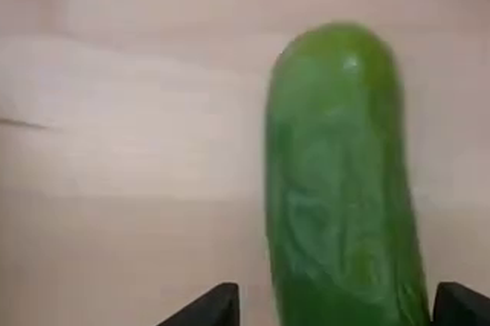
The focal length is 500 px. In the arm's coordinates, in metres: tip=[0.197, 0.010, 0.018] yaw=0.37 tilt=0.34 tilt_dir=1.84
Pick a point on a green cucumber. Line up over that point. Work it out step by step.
Green cucumber: at (345, 249)
Spot straight below the gripper: (332, 307)
Gap right in the picture ≈ 0.003 m
Gap up in the picture ≈ 0.013 m
Picture right, in the arm's axes = (cos(yaw), sin(yaw)) = (cos(0.37), sin(0.37)) = (0.932, 0.362)
Picture up, in the arm's axes = (-sin(yaw), cos(yaw)) = (-0.362, 0.932)
Move = gap right × picture right + gap up × picture up = 0.003 × (0.932, 0.362) + 0.013 × (-0.362, 0.932) = (-0.002, 0.013) m
Target = tip + move = (0.197, 0.010) + (-0.002, 0.013) = (0.195, 0.023) m
Length of the move = √((-0.002)² + 0.013²) = 0.013 m
Lined up already (within 0.02 m)? 0.013 < 0.02, so yes
